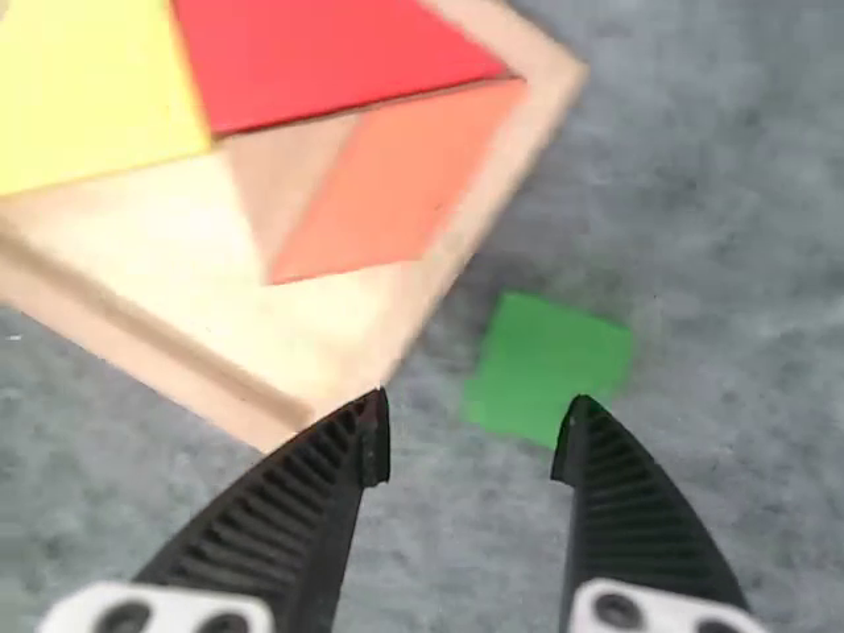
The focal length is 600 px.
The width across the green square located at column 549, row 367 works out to 3.5 centimetres.
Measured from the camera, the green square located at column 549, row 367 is 15.2 centimetres away.
